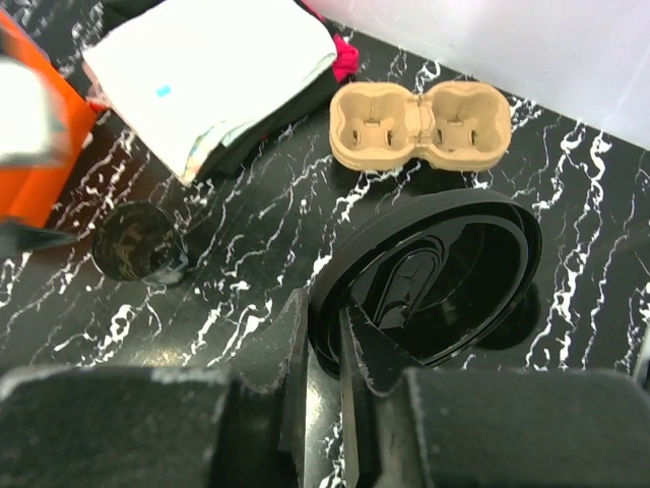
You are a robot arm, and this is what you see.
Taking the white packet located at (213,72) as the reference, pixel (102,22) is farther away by 0.08m.
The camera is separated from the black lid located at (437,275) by 0.16m.
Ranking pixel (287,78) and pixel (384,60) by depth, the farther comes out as pixel (384,60).
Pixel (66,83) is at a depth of 0.49m.
